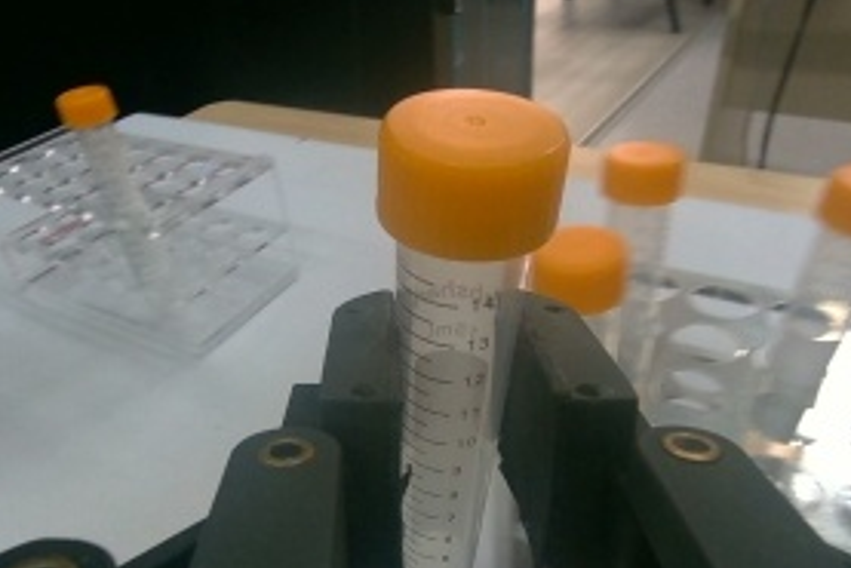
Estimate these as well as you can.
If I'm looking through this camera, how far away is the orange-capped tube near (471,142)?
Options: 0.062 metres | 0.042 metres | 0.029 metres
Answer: 0.062 metres
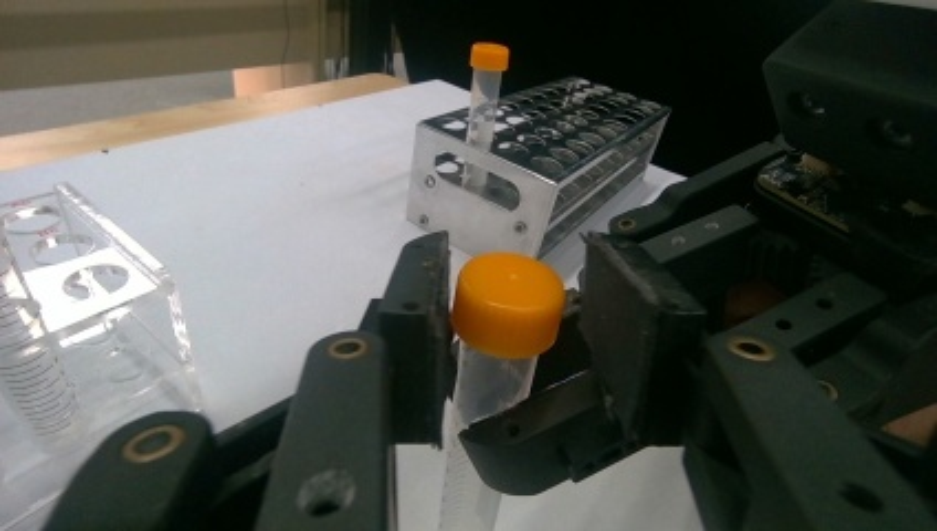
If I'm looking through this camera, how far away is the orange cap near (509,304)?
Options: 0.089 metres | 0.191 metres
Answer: 0.089 metres
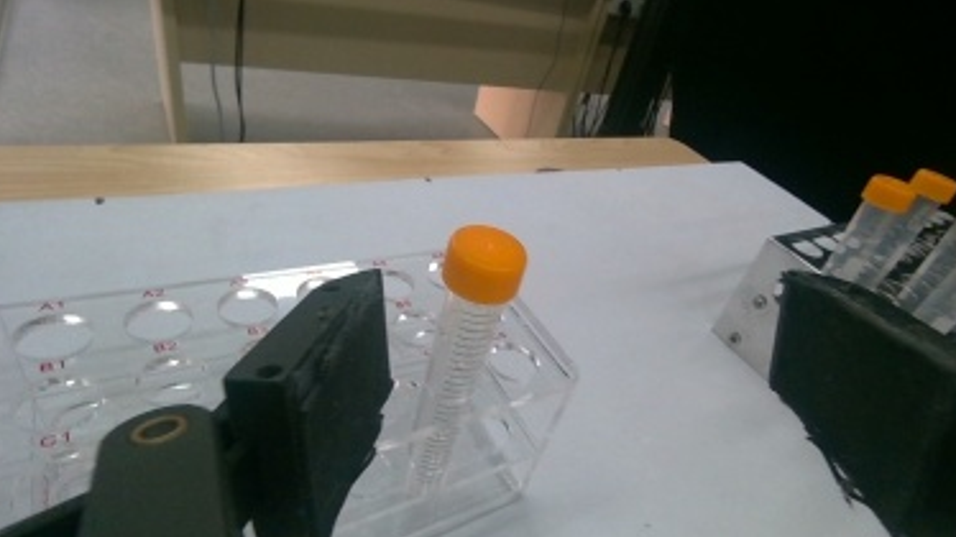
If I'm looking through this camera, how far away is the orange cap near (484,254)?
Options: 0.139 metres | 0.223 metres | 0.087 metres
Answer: 0.139 metres
